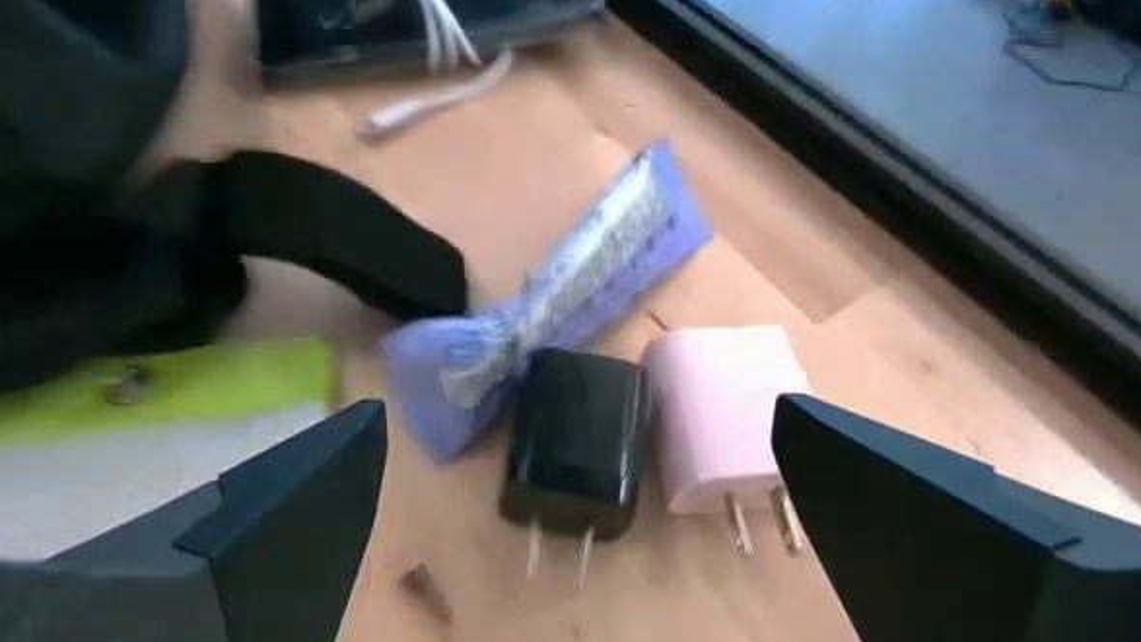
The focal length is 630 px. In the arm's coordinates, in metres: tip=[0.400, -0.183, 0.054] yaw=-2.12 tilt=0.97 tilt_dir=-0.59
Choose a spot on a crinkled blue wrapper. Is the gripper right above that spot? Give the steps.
Crinkled blue wrapper: at (556, 300)
Going straight down, the gripper lands at: (562, 518)
Gap right in the image ≈ -0.002 m
Gap up in the image ≈ 0.056 m
Image right, in the arm's axes = (cos(yaw), sin(yaw)) = (cos(-2.12), sin(-2.12)) = (-0.522, -0.853)
Image up, in the arm's axes = (-sin(yaw), cos(yaw)) = (0.853, -0.522)
Move = gap right × image right + gap up × image up = -0.002 × (-0.522, -0.853) + 0.056 × (0.853, -0.522) = (0.049, -0.028) m
Goal = tip + move = (0.400, -0.183) + (0.049, -0.028) = (0.449, -0.211) m
Distance to move = √(0.049² + (-0.028)²) = 0.056 m
Lined up (within 0.02 m)? 0.056 ≥ 0.02, so no
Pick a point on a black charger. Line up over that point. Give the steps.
Black charger: at (574, 434)
Going straight down, the gripper lands at: (562, 518)
Gap right in the image ≈ 0.002 m
Gap up in the image ≈ 0.016 m
Image right, in the arm's axes = (cos(yaw), sin(yaw)) = (cos(-2.12), sin(-2.12)) = (-0.522, -0.853)
Image up, in the arm's axes = (-sin(yaw), cos(yaw)) = (0.853, -0.522)
Move = gap right × image right + gap up × image up = 0.002 × (-0.522, -0.853) + 0.016 × (0.853, -0.522) = (0.013, -0.010) m
Goal = tip + move = (0.400, -0.183) + (0.013, -0.010) = (0.413, -0.193) m
Distance to move = √(0.013² + (-0.010)²) = 0.016 m
Lined up before moving (within 0.02 m)? 0.016 < 0.02, so yes
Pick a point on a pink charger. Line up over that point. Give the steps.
Pink charger: at (722, 415)
Going straight down, the gripper lands at: (562, 518)
Gap right in the image ≈ 0.039 m
Gap up in the image ≈ 0.023 m
Image right, in the arm's axes = (cos(yaw), sin(yaw)) = (cos(-2.12), sin(-2.12)) = (-0.522, -0.853)
Image up, in the arm's axes = (-sin(yaw), cos(yaw)) = (0.853, -0.522)
Move = gap right × image right + gap up × image up = 0.039 × (-0.522, -0.853) + 0.023 × (0.853, -0.522) = (-0.001, -0.045) m
Goal = tip + move = (0.400, -0.183) + (-0.001, -0.045) = (0.399, -0.228) m
Distance to move = √((-0.001)² + (-0.045)²) = 0.045 m
Lined up before moving (within 0.02 m)? 0.045 ≥ 0.02, so no
